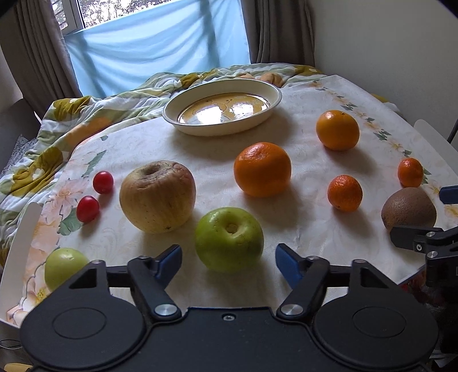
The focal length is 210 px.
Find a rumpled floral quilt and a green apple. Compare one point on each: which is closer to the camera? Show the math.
Rumpled floral quilt: pixel (86, 114), depth ≈ 76.6 cm
Green apple: pixel (229, 239), depth ≈ 13.2 cm
Comparison: 13.2 < 76.6
Closer to the camera: green apple
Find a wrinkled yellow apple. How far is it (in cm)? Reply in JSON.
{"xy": [157, 196], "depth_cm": 15.7}
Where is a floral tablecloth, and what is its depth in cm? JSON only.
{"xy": [300, 229], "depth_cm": 18.0}
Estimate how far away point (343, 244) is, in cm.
16.2
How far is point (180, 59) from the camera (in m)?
1.24
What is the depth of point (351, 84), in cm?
37.1
